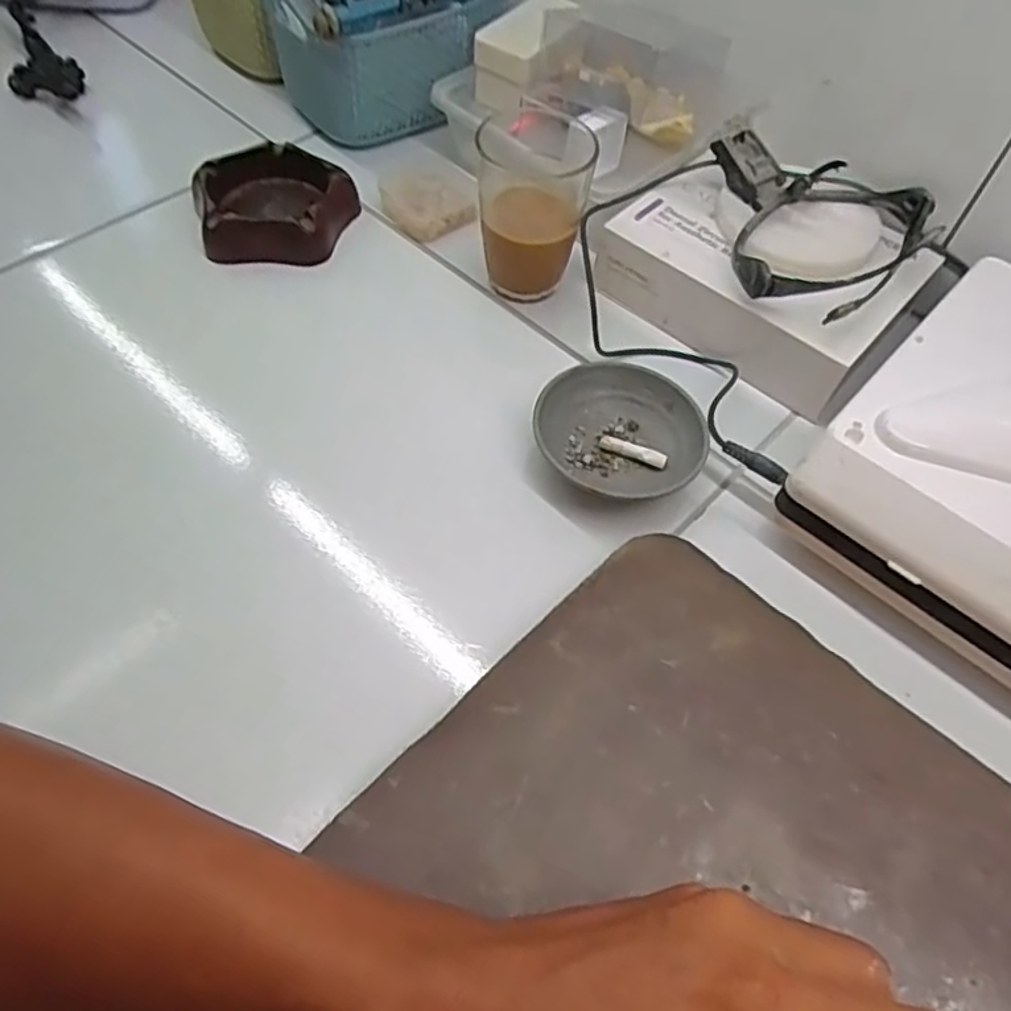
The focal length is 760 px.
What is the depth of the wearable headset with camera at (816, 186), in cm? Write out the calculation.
Edges: (711, 151), (939, 231)
True span ≈ 13.6 cm
Apparent span = √((939 − 711)² + (231 − 151)²) = 242 px
Depth = focal length × true span / apparent span = 760 × 13.6 / 242 = 42.7 cm
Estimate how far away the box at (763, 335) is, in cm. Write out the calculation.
Edges: (603, 211), (876, 371)
True span ≈ 19.2 cm
Apparent span = √((876 − 603)² + (371 − 211)²) = 316 px
Depth = focal length × true span / apparent span = 760 × 19.2 / 316 = 46.2 cm
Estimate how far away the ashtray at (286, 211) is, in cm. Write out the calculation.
Edges: (193, 204), (360, 204)
True span ≈ 10.8 cm
Apparent span = 360 − 193 = 167 px
Depth = focal length × true span / apparent span = 760 × 10.8 / 167 = 49.1 cm
